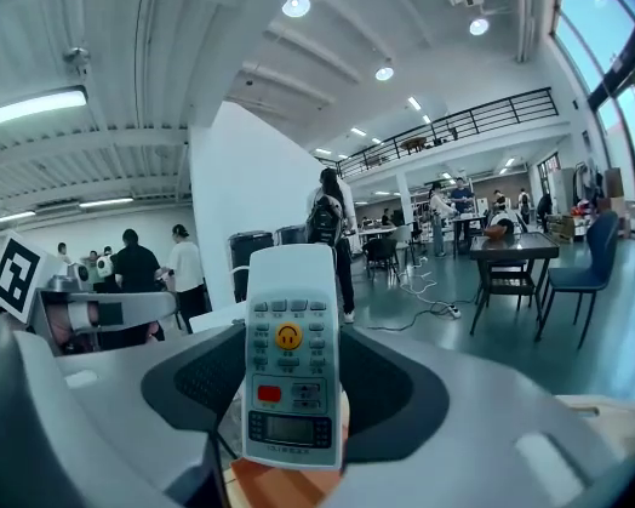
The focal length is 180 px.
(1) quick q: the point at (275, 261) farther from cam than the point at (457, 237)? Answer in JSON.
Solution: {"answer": false}
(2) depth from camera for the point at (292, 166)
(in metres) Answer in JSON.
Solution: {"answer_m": 3.24}
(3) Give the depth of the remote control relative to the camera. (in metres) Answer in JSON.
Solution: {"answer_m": 0.09}
